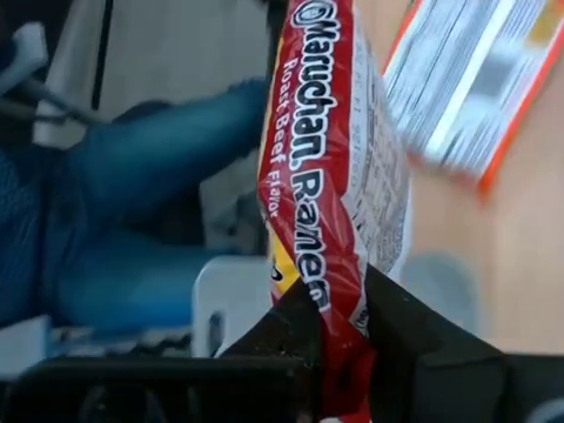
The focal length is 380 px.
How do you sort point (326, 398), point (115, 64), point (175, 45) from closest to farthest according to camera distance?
point (326, 398) → point (175, 45) → point (115, 64)

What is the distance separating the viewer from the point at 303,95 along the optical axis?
0.10m

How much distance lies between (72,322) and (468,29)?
503 mm

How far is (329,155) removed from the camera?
93 millimetres

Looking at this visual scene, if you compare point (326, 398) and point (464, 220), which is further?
point (464, 220)

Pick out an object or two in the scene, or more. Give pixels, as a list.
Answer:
- red packet [323, 308]

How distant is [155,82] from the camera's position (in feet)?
4.84

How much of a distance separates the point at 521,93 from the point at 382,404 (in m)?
0.23

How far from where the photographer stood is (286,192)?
92mm

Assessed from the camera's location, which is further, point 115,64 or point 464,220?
point 115,64

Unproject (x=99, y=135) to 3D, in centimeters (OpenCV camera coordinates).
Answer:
(-23.5, -9.8, 49.8)

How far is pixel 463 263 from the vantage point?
26.5cm

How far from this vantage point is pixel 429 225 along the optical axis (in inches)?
11.03

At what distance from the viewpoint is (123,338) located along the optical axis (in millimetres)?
478

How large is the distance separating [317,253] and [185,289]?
15.48 inches

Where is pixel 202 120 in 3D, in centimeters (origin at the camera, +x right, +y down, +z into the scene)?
(-9.9, -11.3, 47.9)

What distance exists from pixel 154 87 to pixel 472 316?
4.827ft

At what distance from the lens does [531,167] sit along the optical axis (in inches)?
9.80
